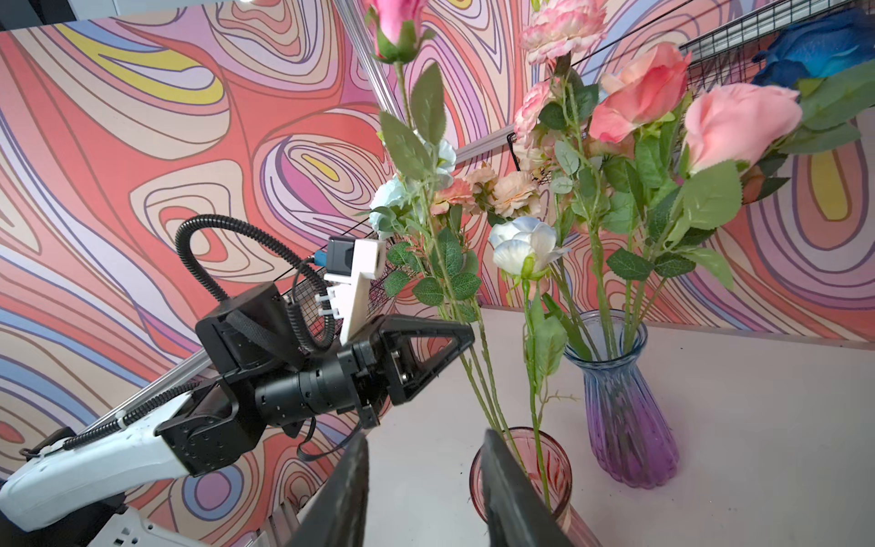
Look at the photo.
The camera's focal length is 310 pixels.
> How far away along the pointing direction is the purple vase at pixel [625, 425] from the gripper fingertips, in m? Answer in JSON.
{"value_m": 0.202}
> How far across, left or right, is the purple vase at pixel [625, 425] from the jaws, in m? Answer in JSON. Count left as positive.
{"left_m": -0.268}
